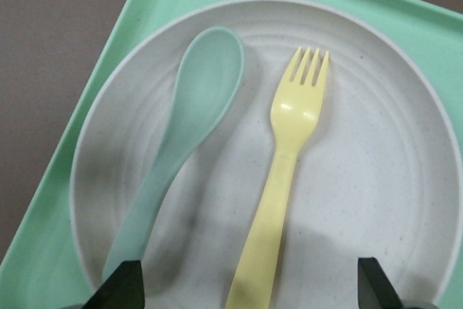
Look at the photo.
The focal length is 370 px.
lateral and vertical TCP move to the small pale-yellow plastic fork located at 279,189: 13 millimetres right; 29 millimetres up
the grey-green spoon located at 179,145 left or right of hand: left
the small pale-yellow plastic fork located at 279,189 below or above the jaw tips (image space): above
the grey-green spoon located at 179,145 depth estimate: 187 millimetres
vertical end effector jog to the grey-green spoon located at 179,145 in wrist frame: 52 millimetres up
